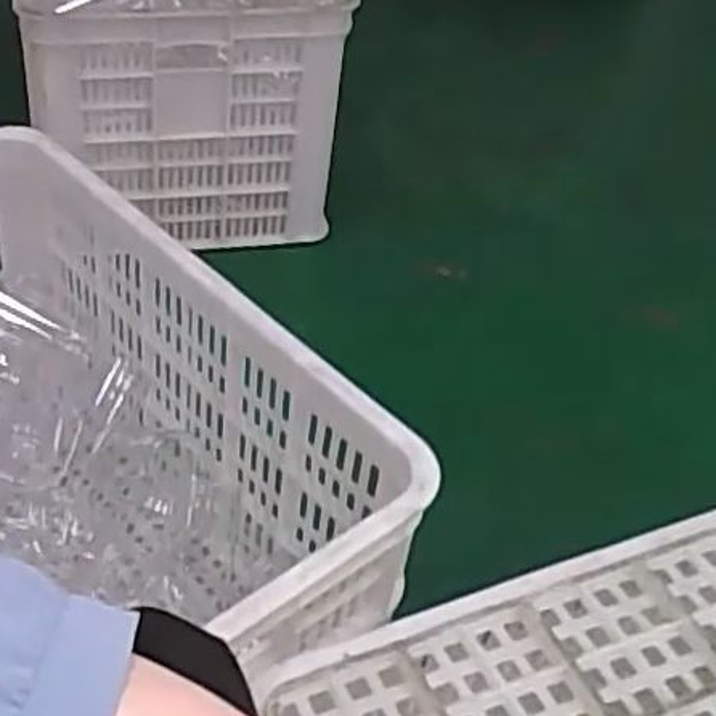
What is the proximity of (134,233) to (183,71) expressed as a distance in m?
0.354

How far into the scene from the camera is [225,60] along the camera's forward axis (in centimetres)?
114.8

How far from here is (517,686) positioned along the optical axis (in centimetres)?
54.9

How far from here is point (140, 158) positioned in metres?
1.202

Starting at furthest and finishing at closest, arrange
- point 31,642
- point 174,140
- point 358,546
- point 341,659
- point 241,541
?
point 174,140 → point 241,541 → point 358,546 → point 341,659 → point 31,642

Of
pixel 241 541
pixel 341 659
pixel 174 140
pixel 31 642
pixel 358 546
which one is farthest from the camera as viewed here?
pixel 174 140

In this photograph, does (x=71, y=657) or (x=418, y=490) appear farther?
(x=418, y=490)

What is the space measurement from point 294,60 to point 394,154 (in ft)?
1.286

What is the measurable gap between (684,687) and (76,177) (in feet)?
2.136

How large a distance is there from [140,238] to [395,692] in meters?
0.483

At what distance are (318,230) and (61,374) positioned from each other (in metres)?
0.496

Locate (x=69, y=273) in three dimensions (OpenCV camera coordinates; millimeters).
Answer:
(-299, -88, 997)

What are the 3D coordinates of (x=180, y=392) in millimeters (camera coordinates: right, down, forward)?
(-168, 32, 919)

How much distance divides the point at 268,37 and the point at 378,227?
398 mm

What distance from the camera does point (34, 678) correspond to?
339mm

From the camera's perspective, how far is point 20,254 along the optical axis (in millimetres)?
995

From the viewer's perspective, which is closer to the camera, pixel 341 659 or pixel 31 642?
pixel 31 642

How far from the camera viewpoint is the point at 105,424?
99.2cm

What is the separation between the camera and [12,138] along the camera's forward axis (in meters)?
0.902

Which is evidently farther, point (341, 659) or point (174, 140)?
point (174, 140)

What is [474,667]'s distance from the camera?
1.831ft

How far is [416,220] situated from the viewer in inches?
59.53

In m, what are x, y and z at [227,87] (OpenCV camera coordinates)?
(-0.159, -0.326, 1.174)
